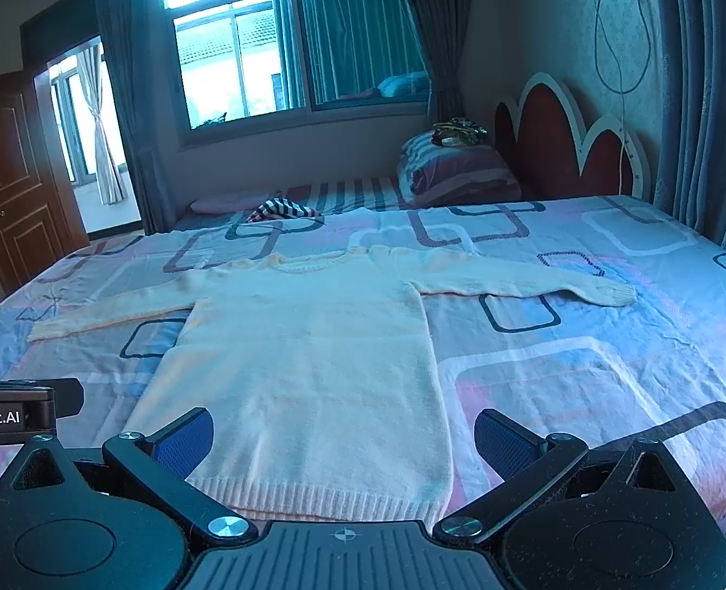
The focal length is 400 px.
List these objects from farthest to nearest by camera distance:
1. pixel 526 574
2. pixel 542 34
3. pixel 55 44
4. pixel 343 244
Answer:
pixel 55 44
pixel 542 34
pixel 343 244
pixel 526 574

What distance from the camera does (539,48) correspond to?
159.6 cm

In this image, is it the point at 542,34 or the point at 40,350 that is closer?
the point at 40,350

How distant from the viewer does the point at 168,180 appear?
2385 millimetres

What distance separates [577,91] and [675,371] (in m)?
1.472

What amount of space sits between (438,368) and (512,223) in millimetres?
529

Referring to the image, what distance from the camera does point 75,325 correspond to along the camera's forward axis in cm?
63.3

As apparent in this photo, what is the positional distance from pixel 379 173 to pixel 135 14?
6.434ft

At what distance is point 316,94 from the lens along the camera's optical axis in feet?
7.627

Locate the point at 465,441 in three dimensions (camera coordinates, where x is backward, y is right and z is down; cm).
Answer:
(-37.0, 10.4, 14.5)

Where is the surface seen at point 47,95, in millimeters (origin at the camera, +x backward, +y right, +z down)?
(-2097, -2463, -1639)

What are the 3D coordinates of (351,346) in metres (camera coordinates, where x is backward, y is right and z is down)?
(-0.520, -0.015, 0.068)

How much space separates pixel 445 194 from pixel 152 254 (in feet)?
4.312

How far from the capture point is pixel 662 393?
1.219 ft

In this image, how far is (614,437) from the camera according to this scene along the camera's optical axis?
33.6 centimetres

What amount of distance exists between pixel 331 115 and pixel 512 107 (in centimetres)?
109.3

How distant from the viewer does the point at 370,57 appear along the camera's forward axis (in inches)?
92.95

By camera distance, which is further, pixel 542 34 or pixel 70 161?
pixel 70 161

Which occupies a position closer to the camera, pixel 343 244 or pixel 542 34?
pixel 343 244

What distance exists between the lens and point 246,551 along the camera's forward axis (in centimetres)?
4.8

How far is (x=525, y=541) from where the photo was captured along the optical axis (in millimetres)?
49

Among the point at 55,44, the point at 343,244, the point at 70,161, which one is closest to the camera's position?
the point at 343,244

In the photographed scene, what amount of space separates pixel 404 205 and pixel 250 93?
1.463 meters
